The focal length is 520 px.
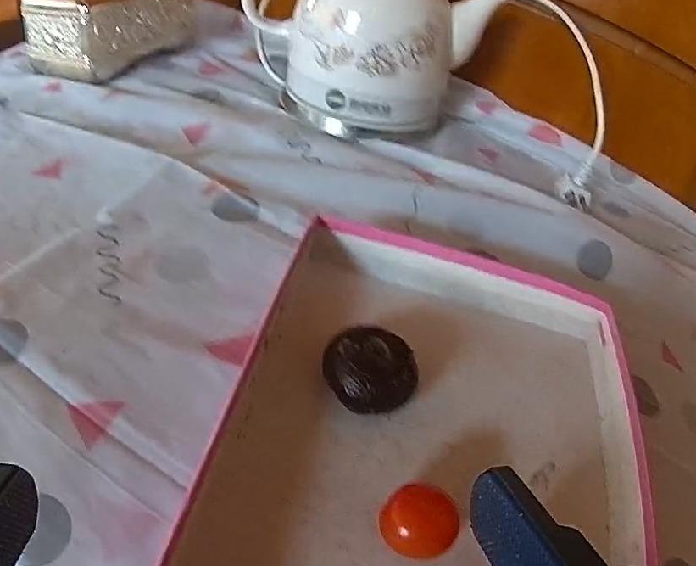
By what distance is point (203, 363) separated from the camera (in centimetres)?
22.7

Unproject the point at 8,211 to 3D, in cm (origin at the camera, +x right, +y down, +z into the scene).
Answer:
(-21.6, -5.0, 28.3)

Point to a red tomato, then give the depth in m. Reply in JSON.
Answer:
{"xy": [420, 522], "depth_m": 0.168}

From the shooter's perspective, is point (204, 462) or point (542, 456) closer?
point (204, 462)

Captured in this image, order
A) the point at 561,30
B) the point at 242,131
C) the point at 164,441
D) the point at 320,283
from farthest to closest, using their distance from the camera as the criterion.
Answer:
the point at 561,30
the point at 242,131
the point at 320,283
the point at 164,441

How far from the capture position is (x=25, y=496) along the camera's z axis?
3.39 inches

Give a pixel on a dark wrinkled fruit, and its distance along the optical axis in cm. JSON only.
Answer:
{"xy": [371, 367], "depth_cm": 21.4}

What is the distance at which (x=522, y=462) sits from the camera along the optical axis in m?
0.221

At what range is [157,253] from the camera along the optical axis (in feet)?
0.916

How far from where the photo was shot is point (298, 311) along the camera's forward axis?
260 mm

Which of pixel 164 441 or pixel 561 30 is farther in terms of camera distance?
pixel 561 30

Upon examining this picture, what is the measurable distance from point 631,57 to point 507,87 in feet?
0.458

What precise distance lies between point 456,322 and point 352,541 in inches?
5.43

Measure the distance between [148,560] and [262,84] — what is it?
443 mm

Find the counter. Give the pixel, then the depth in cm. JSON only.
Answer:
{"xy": [20, 232], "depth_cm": 27.0}

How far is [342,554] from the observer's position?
173 millimetres

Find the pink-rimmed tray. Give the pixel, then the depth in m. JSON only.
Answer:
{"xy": [626, 402], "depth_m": 0.231}

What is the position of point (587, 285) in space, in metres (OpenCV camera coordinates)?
(0.171, 0.000, 0.343)

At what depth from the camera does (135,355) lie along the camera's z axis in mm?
222

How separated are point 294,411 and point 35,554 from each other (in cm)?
12.1

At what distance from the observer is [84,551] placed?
15.1 cm
